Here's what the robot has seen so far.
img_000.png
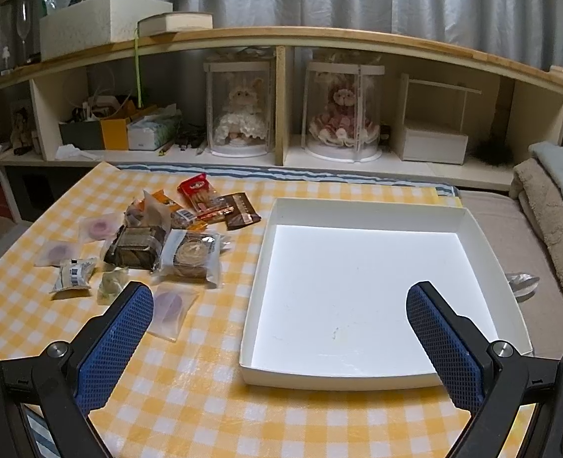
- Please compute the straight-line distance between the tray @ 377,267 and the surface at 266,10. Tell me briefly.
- About 736 mm apart.
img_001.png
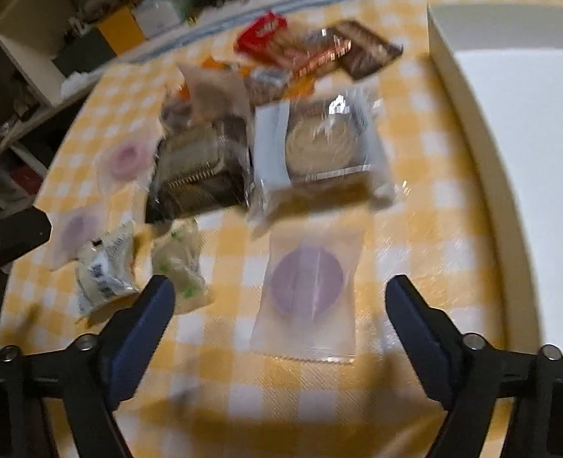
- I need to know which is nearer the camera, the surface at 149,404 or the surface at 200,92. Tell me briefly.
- The surface at 149,404 is closer.
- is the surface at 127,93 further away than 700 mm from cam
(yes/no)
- No.
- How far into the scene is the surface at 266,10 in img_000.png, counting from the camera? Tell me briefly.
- Maybe 692 mm.
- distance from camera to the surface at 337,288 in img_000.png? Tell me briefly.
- Estimated at 380 mm.
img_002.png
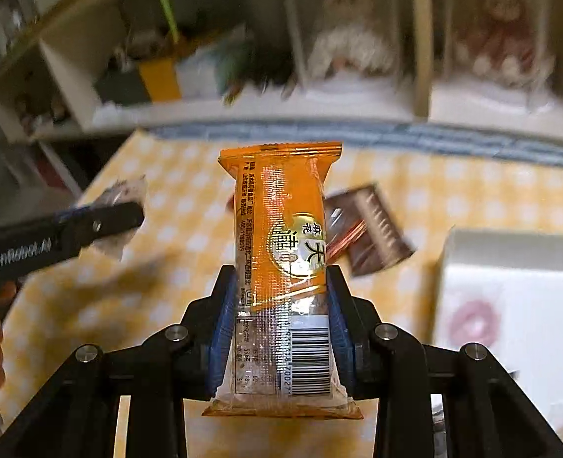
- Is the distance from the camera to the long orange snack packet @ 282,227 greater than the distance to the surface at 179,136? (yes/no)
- No.
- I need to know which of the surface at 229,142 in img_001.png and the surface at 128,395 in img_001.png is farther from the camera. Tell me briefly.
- Probably the surface at 229,142 in img_001.png.
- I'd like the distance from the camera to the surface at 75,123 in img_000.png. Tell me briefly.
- About 688 mm.
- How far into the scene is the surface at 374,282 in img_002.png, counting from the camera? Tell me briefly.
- About 230 mm.
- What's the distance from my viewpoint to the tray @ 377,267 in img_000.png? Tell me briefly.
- Roughly 407 mm from the viewpoint.
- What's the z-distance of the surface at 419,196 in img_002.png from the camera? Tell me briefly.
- It's about 258 mm away.
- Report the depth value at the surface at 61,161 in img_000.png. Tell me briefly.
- 680 mm or so.
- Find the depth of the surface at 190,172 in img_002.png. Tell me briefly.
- Somewhere near 350 mm.
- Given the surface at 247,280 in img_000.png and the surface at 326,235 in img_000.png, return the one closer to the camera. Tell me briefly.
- The surface at 247,280 in img_000.png, it seems.
